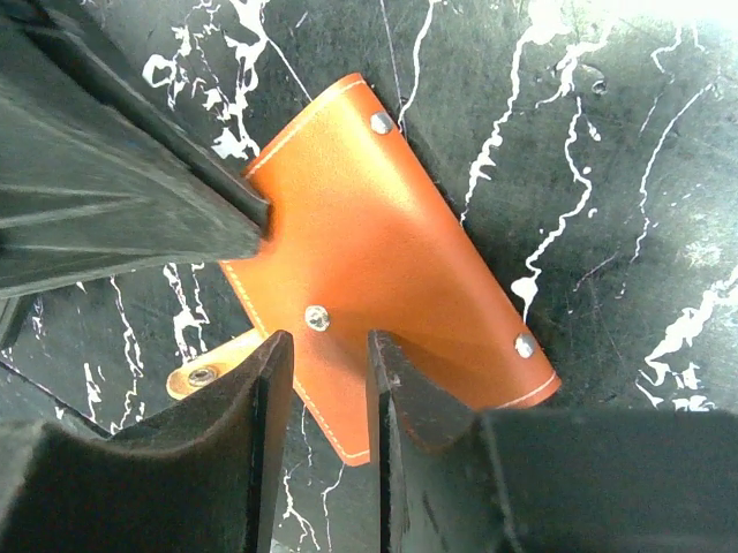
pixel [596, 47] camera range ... 0.12 meters
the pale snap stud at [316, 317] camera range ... 0.16 meters
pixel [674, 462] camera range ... 0.03 meters
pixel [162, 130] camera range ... 0.13 meters
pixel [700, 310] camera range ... 0.13 meters
